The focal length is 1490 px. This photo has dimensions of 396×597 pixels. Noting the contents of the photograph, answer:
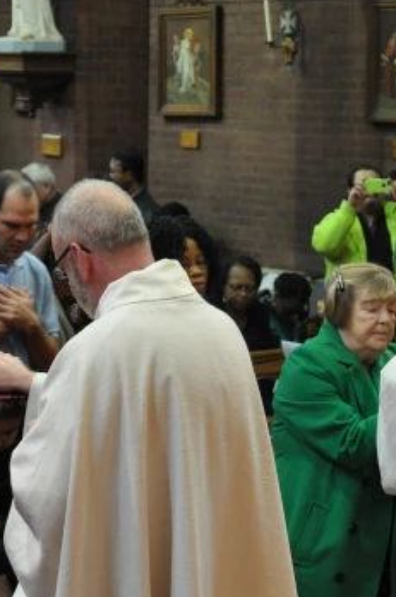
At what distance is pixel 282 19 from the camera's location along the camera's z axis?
42.4ft

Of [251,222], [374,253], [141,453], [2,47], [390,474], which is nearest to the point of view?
[141,453]

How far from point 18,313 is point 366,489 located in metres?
1.31

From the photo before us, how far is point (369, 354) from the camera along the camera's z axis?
4.06m

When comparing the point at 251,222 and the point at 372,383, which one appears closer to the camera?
the point at 372,383

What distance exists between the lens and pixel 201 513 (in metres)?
2.93

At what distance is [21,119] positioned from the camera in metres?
15.1

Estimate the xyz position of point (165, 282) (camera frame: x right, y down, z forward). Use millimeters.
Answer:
(-66, -33, 3022)

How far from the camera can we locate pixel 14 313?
15.4 ft

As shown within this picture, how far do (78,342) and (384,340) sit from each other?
1324 mm

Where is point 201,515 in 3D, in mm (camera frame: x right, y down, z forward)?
(7, 424, 2931)

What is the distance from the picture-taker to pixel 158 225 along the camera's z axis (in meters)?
5.24

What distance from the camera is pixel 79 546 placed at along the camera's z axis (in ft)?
9.43

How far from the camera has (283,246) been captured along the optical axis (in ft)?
43.2

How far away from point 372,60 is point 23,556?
976 cm

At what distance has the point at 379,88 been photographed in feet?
40.2

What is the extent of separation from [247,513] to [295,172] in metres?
10.1

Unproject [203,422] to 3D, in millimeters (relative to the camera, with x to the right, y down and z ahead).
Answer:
(10, 244, 2947)

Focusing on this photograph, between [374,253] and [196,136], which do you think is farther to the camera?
[196,136]

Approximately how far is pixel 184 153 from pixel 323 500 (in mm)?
10187

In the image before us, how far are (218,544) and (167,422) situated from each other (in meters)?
0.27

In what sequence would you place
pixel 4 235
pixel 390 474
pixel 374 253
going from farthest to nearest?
pixel 374 253 → pixel 4 235 → pixel 390 474

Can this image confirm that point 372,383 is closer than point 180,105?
Yes
